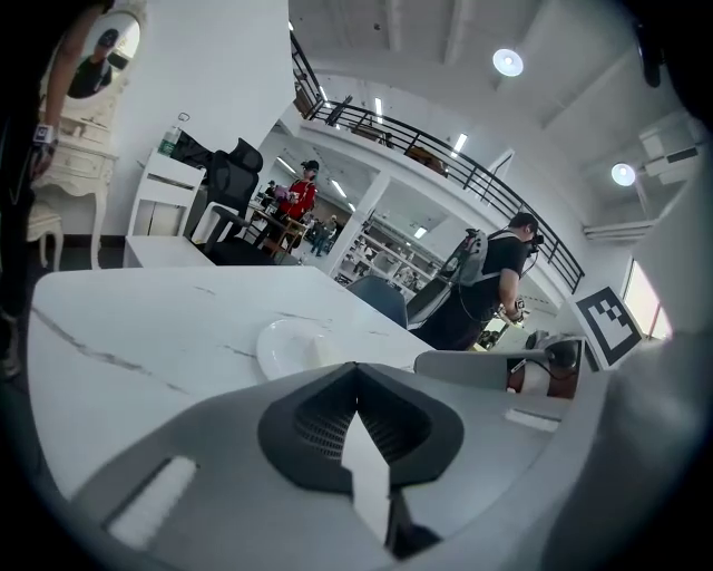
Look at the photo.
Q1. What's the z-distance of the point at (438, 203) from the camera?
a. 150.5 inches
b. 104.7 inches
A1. b. 104.7 inches

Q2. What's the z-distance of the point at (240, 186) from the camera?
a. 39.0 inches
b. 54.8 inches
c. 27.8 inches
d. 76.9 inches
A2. a. 39.0 inches

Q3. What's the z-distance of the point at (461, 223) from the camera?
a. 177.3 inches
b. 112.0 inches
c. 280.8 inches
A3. b. 112.0 inches

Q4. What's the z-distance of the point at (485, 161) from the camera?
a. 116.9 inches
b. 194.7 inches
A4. a. 116.9 inches

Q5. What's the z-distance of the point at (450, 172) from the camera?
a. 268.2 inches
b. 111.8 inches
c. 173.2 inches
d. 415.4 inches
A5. b. 111.8 inches

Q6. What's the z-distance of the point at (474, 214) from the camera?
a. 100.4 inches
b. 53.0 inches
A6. a. 100.4 inches

